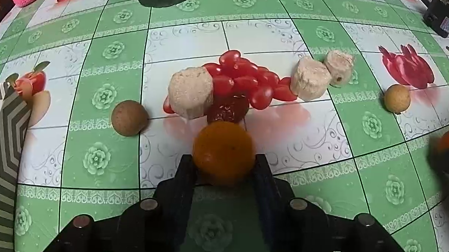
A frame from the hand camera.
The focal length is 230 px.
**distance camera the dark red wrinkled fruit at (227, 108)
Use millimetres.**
134

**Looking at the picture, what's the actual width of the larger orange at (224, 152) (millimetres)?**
30

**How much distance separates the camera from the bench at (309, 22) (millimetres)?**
205

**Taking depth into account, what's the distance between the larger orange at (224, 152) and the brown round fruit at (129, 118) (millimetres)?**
60

